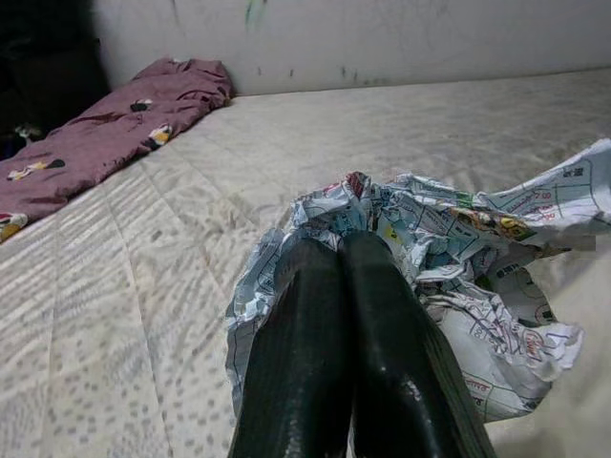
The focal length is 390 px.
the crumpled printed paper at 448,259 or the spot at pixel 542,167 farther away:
The spot at pixel 542,167.
